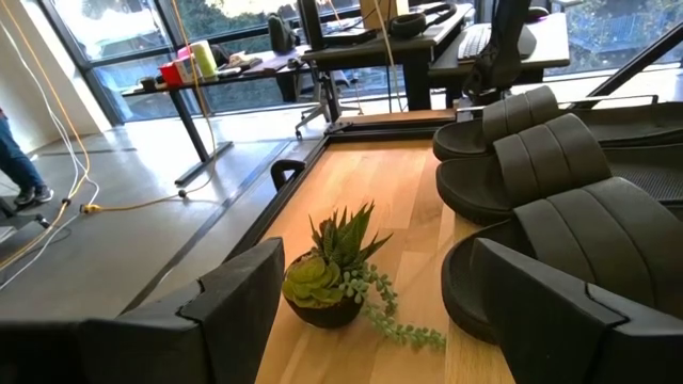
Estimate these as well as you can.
If a tool sits on the right side of the black slide at (549, 160) in the camera's view and pushes it sideways, will the black slide at (549, 160) move away from the gripper?
No
Interpolating halfway from the small potted plant at (331, 276) toward the black slide at (549, 160), is the new point to the right or left of where you started?
Right
To focus on the small potted plant at (331, 276) instead of the black slide at (549, 160), should a photographer set the lens nearer or farther?
Farther
Scanning the photo from top to bottom, which of the black slide at (549, 160) or the small potted plant at (331, 276) would you reach first?
The black slide
If the camera fired its flash, would the black slide at (549, 160) catch more of that light than the small potted plant at (331, 276)?
Yes
If the photo is rotated 90 degrees clockwise, which ends up farther right: the small potted plant at (331, 276) or the black slide at (549, 160)?
The black slide
